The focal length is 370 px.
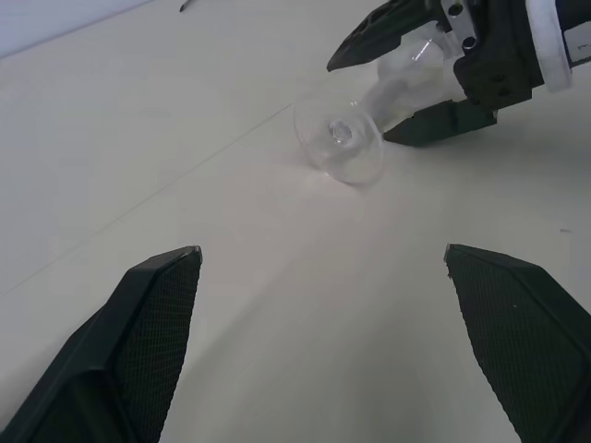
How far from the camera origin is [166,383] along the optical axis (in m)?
0.075

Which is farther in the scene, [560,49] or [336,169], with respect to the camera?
[336,169]

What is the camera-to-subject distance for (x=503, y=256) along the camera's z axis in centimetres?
8.5

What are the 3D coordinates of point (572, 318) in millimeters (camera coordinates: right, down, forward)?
(48, 17, 62)

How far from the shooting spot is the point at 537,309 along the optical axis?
0.216 ft

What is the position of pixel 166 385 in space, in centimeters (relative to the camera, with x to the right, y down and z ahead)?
(-2.6, 3.4, 7.5)

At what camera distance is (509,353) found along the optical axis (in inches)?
2.90

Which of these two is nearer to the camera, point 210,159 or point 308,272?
point 308,272

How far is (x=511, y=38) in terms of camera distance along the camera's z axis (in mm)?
165

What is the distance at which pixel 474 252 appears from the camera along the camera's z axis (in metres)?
0.091

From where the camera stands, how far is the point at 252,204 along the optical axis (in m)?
0.249

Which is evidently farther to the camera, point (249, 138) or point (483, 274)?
point (249, 138)

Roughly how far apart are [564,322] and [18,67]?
57.2 cm

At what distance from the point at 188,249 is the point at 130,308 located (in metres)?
0.035

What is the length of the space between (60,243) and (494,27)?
0.283 m

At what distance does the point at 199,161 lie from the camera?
0.285m

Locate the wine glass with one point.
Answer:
(355, 128)

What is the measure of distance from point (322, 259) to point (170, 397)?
14.4 cm
